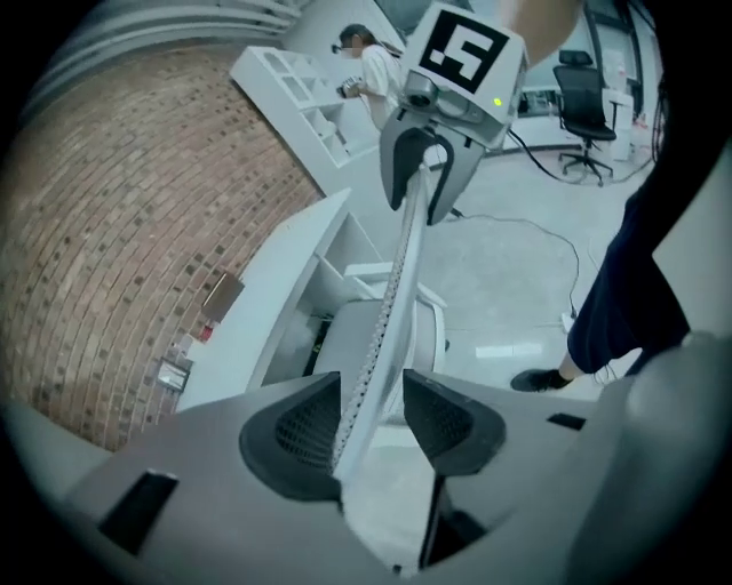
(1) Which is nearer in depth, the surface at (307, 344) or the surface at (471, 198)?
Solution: the surface at (307, 344)
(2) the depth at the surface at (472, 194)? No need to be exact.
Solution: approximately 134cm
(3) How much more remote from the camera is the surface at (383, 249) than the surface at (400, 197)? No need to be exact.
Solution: approximately 131cm
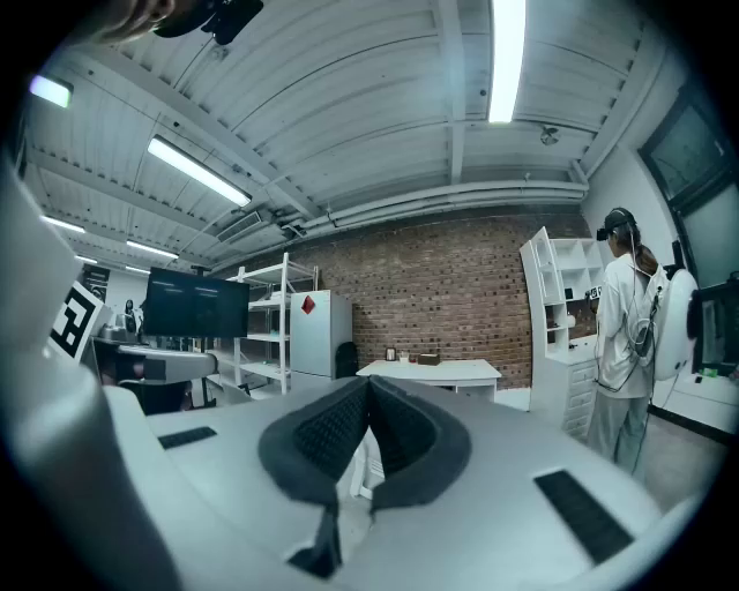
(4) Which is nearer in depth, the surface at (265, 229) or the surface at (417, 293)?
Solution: the surface at (417, 293)
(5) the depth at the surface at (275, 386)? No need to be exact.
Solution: approximately 223cm
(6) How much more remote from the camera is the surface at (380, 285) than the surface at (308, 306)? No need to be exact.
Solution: approximately 42cm
